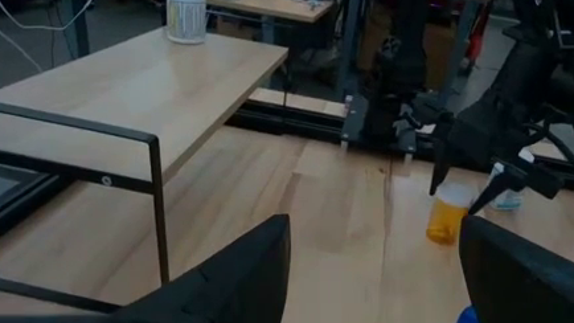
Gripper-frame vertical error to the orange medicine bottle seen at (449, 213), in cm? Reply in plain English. Move the gripper 17.2 cm down.
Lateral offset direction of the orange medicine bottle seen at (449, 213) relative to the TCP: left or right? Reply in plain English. I'm going with right.
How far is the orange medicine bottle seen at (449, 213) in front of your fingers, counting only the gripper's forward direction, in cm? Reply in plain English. Still 35.8 cm.
